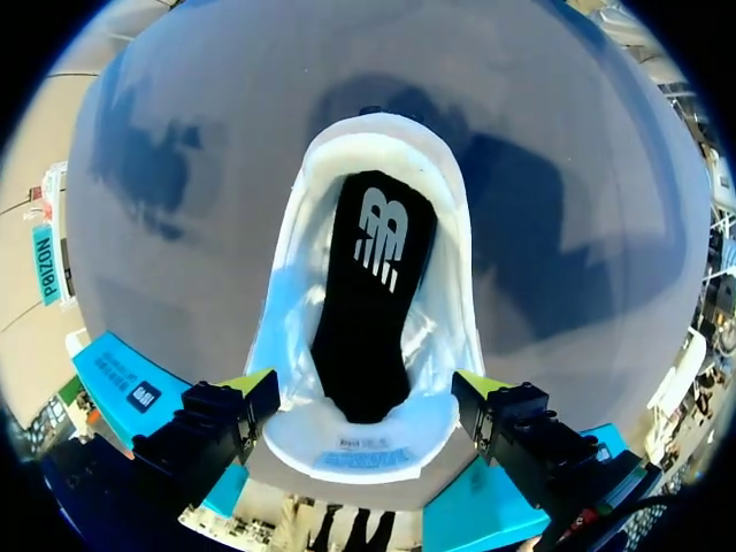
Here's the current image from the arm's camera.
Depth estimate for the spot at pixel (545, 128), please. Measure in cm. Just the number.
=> 13.1
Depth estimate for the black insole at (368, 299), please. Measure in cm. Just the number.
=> 15.1
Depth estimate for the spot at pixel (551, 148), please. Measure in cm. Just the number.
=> 13.7
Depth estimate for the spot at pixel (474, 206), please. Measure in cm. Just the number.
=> 16.5
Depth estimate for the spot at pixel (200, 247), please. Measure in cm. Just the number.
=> 20.3
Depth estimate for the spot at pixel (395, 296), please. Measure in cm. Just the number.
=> 14.8
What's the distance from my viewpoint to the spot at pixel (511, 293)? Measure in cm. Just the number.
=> 18.4
